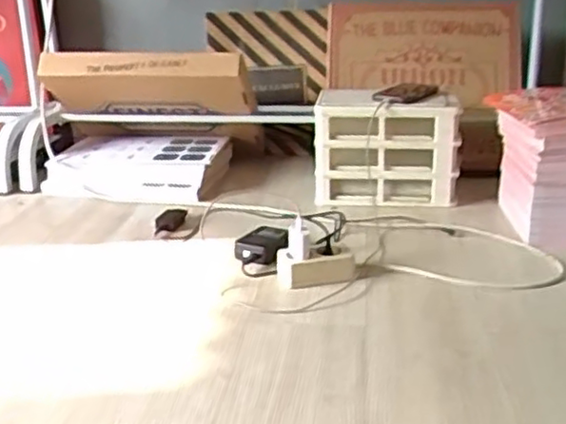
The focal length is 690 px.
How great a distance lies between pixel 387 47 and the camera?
155.7 cm

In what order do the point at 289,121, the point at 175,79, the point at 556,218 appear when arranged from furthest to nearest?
the point at 289,121
the point at 175,79
the point at 556,218

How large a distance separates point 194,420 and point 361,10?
3.497 ft

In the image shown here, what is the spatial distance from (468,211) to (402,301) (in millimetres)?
438

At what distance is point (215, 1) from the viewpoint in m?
1.90

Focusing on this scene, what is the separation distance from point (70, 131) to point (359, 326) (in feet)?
3.56

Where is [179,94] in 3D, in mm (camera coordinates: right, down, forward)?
(-220, -249, 1480)

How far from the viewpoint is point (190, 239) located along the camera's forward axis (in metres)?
1.21

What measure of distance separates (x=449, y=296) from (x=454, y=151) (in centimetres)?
41.3

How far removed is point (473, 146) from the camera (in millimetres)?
1487

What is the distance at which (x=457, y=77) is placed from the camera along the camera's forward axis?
148.4 centimetres

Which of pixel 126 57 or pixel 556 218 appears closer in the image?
pixel 556 218

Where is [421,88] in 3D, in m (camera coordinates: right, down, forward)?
(0.298, -0.264, 1.475)

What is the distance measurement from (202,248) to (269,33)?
0.66 meters

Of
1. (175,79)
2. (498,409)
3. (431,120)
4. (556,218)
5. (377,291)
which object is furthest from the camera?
(175,79)

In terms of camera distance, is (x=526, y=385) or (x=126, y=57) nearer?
(x=526, y=385)

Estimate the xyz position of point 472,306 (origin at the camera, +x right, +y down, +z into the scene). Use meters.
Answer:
(0.270, 0.135, 0.977)

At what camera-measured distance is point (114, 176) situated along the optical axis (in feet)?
4.87

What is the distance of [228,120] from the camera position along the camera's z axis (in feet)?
5.10

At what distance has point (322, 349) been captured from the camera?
88.9cm

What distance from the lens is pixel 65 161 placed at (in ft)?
4.93

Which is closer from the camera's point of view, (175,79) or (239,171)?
(175,79)

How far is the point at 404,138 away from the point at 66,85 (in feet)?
2.41
